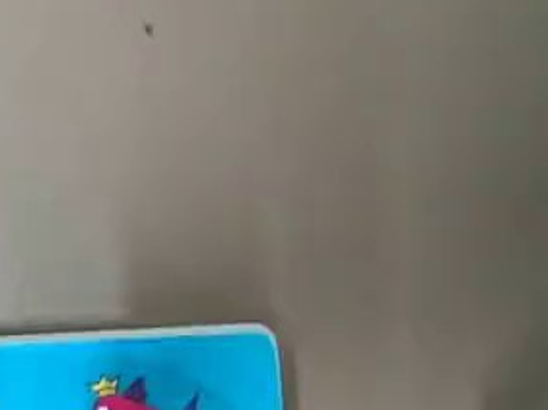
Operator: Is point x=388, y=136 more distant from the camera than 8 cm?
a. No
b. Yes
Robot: b. Yes
